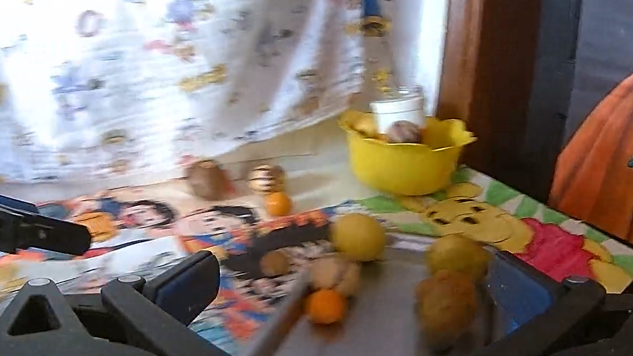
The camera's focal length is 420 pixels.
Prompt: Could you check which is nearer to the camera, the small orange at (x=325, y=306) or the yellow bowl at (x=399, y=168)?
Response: The small orange.

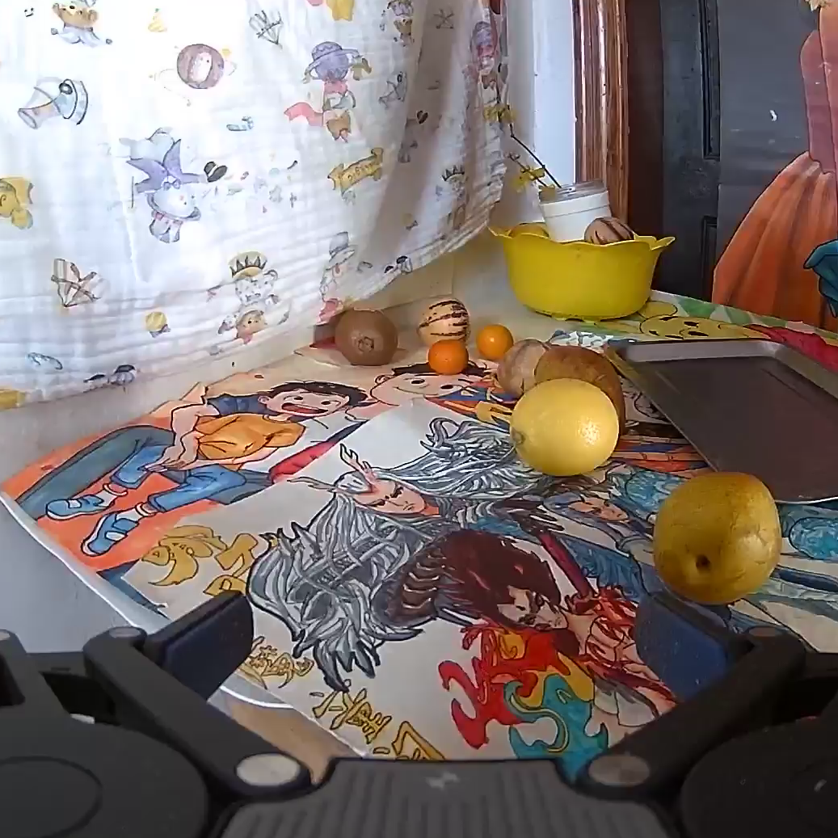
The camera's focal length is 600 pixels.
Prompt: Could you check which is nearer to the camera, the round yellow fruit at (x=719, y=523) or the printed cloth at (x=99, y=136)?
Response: The round yellow fruit.

